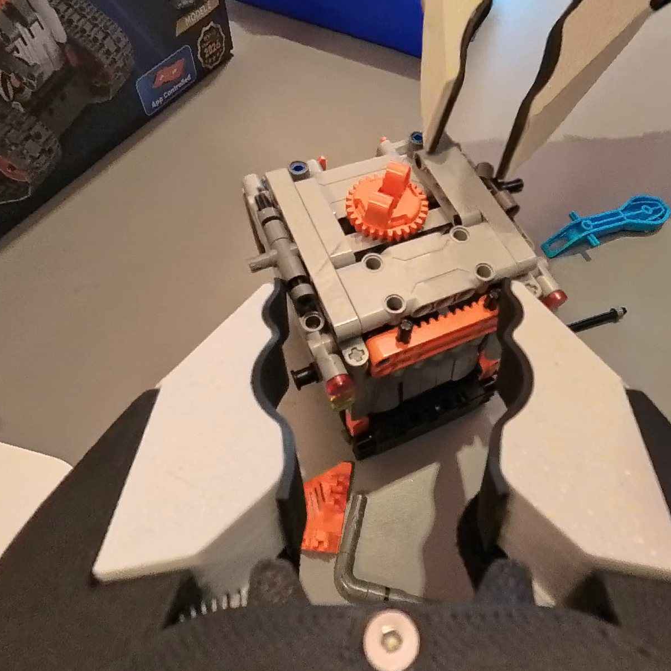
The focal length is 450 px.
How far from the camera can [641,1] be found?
12.2 cm

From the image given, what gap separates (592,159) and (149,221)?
0.309 meters

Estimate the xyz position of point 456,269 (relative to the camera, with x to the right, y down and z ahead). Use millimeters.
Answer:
(40, -22, 140)

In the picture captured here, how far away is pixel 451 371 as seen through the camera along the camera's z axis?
0.573 feet

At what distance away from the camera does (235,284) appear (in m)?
0.267

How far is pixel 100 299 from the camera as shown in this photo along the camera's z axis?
265mm

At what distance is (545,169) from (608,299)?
111 millimetres

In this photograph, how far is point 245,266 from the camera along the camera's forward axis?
10.74 inches

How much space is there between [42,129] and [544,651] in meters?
0.324

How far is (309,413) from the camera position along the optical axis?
0.754ft

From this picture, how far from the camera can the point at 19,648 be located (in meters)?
0.058

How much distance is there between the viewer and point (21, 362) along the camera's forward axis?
0.249 metres

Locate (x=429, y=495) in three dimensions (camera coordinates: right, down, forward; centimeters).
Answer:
(4.6, 7.5, 20.8)

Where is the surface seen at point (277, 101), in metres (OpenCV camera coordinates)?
(-0.040, -0.175, 0.342)

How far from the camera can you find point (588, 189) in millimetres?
296
